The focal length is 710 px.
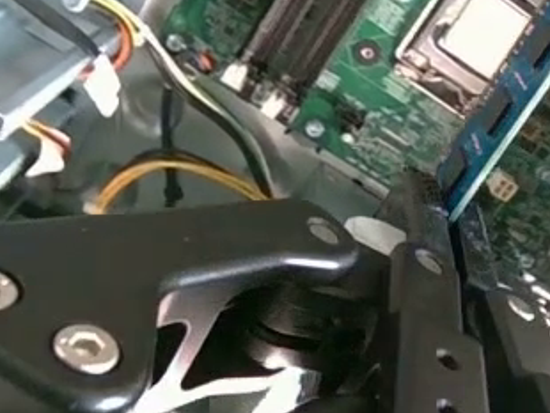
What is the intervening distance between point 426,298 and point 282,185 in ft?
0.838

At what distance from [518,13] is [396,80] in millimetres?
61

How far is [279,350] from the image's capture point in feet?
0.369

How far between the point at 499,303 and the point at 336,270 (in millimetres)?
33

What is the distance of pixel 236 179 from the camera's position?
0.327 metres

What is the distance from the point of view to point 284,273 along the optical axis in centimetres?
10.7

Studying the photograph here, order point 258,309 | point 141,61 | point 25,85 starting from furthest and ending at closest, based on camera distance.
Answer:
point 141,61 > point 25,85 > point 258,309

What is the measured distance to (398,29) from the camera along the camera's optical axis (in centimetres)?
31.4

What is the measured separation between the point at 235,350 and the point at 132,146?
0.854 feet

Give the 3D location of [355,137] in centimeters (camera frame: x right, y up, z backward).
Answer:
(3.9, 3.3, -33.7)

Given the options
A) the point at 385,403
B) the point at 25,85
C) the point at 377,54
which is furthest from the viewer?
the point at 377,54

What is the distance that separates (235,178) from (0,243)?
241 millimetres

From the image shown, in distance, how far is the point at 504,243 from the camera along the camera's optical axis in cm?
35.4

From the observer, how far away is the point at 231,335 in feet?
0.371

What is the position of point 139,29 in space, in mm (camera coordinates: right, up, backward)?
(-55, 73, -312)

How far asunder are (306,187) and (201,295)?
260 mm

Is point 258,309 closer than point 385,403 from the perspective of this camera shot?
No

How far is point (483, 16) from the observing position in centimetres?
30.3

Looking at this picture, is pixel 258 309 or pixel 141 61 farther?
pixel 141 61

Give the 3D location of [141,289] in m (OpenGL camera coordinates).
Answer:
(-0.016, -0.010, -0.088)

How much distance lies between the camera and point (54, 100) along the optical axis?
34.1 centimetres

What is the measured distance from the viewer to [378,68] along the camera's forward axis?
0.323 meters

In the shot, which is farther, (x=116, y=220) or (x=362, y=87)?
(x=362, y=87)
